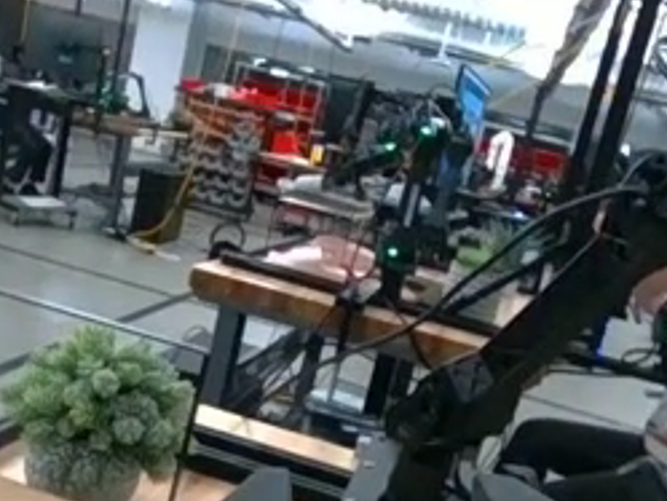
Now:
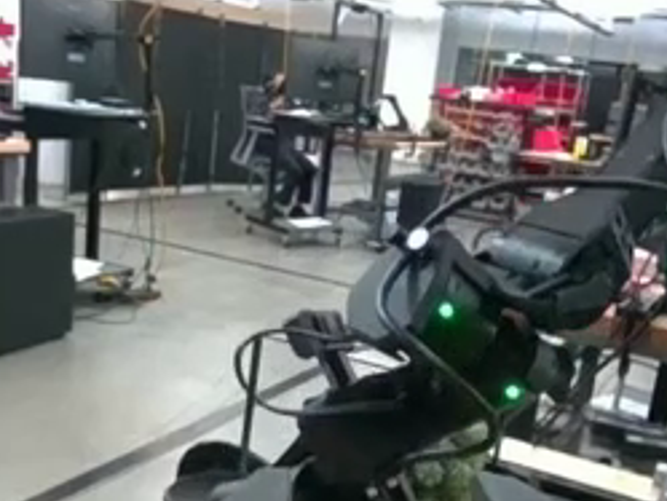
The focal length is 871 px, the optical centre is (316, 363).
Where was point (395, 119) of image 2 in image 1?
[138, 104]
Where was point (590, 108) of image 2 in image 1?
[328, 119]
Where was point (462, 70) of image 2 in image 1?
[208, 67]
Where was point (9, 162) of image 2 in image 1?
out of view
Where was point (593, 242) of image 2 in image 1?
moved
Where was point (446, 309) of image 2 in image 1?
moved
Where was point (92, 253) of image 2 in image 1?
out of view
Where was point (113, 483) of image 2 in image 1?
out of view
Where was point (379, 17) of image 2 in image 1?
out of view
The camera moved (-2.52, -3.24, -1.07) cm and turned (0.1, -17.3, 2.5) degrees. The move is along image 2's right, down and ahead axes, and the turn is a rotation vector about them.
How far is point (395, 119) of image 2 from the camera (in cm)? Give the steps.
In image 1: (138, 104)
Lens distortion: small
With the camera's turn undone = (138, 104) rotated by (-0.1, 17.3, -2.5) degrees = (393, 112)
Shift in y = 112 - 119 = -7 px, too small to triangulate
Depth ~ 543.7 cm
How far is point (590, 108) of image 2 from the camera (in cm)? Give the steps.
In image 1: (328, 119)
Lens distortion: small
With the camera's turn undone = (328, 119) rotated by (-0.1, 17.3, -2.5) degrees = (589, 102)
Shift in y = 102 - 108 = -6 px, too small to triangulate
Depth ~ 494.4 cm
